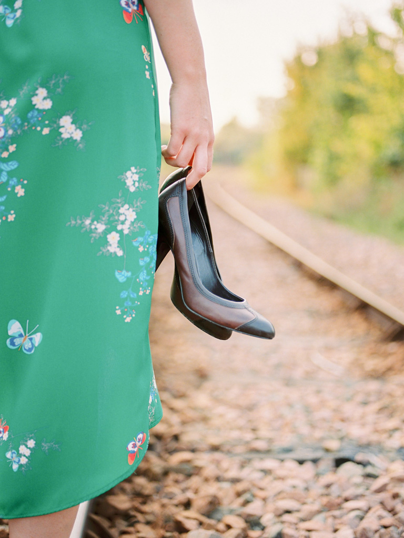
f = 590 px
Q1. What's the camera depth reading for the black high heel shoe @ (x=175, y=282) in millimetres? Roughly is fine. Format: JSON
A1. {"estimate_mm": 825}

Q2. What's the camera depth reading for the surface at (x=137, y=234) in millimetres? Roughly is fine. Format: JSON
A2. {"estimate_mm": 694}

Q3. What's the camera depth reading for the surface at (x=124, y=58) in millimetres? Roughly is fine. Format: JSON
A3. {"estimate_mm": 681}

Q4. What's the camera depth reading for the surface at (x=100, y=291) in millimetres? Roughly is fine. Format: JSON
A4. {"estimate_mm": 675}

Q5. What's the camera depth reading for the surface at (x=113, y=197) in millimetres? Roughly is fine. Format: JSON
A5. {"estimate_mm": 680}

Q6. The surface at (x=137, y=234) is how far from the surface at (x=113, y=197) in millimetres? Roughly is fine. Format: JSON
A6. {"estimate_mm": 50}

